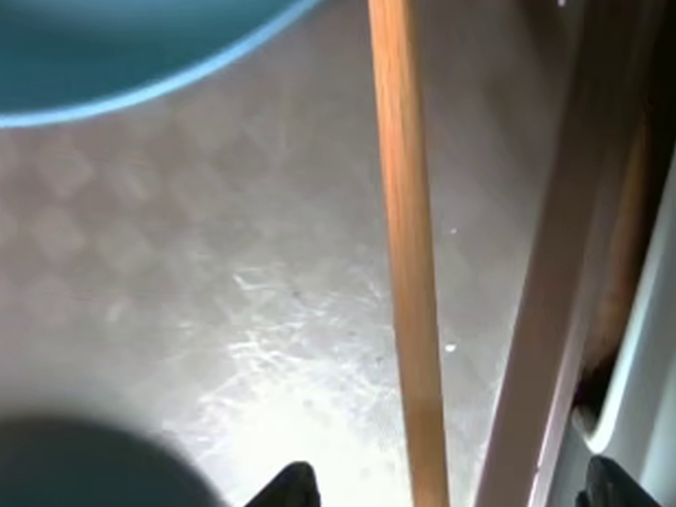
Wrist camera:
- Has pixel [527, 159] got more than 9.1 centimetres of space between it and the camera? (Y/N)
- Y
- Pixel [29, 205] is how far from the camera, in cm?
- 19.2 centimetres
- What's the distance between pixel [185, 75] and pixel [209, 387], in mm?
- 91 millimetres
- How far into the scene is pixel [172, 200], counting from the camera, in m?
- 0.184 metres
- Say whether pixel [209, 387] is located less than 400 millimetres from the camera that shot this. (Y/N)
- Y
